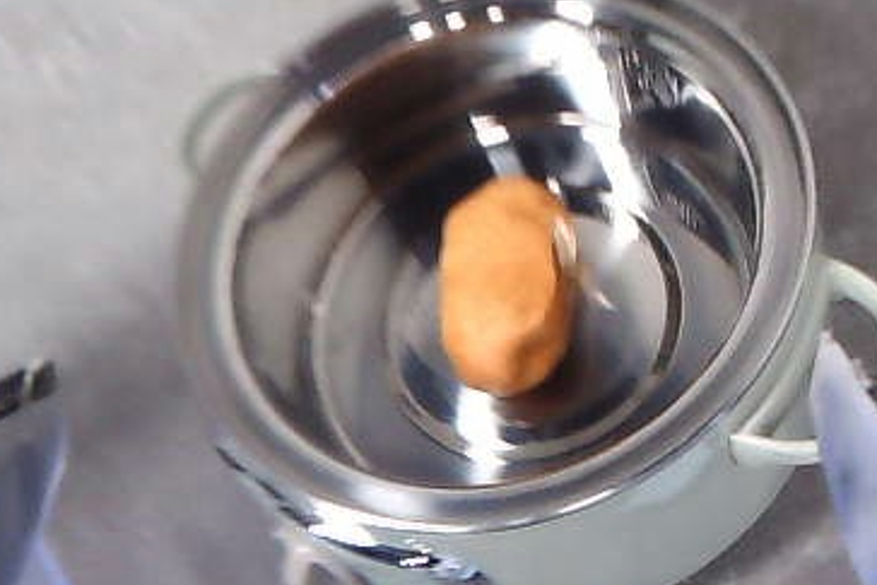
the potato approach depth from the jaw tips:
26 centimetres
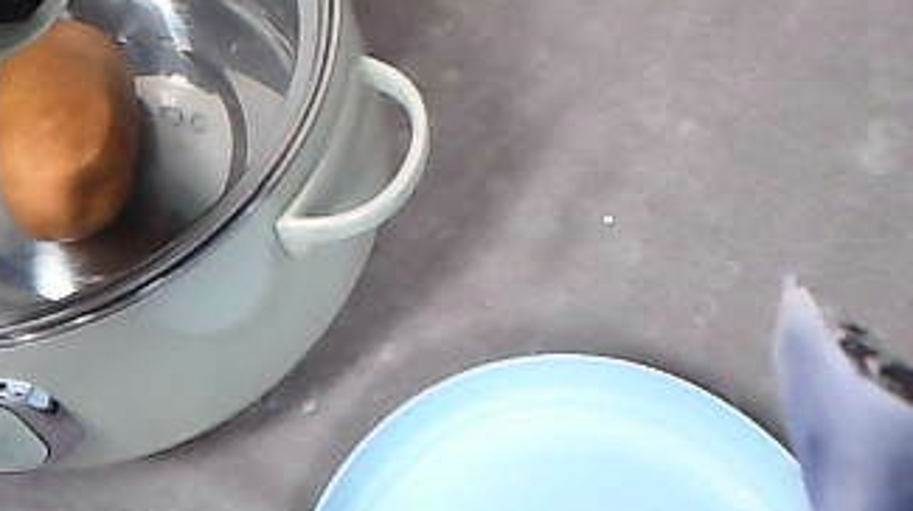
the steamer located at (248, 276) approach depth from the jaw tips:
27 centimetres
